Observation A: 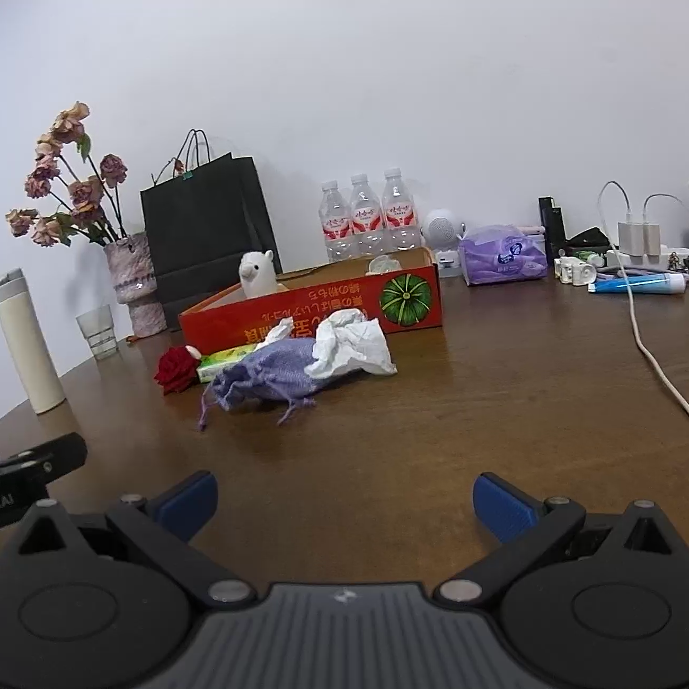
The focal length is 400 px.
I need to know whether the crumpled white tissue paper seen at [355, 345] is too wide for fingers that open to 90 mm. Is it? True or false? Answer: false
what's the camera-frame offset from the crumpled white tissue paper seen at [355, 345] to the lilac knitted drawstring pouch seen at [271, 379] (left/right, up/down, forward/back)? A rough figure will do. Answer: 67 mm to the left / 30 mm down / 27 mm back
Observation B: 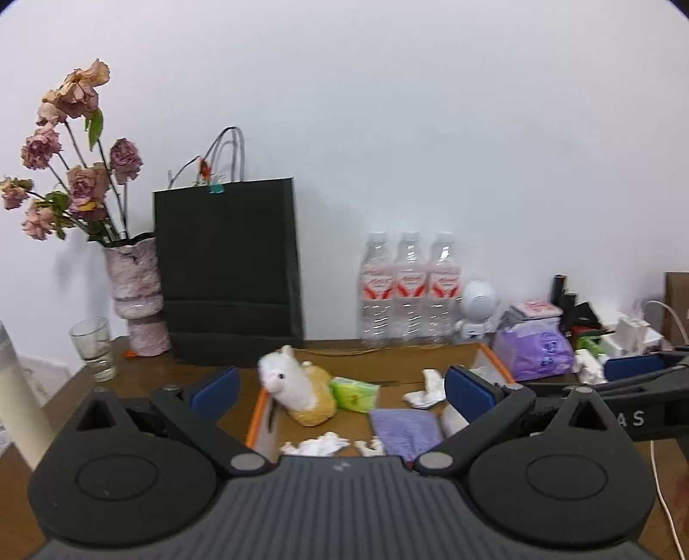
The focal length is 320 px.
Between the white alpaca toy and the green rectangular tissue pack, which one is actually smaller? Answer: the green rectangular tissue pack
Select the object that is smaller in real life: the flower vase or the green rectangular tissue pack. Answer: the green rectangular tissue pack
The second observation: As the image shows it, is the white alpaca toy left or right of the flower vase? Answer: right
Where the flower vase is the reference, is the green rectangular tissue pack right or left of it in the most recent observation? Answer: right
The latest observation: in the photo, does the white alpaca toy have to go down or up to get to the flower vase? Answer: up
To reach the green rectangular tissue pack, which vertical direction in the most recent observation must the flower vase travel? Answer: down
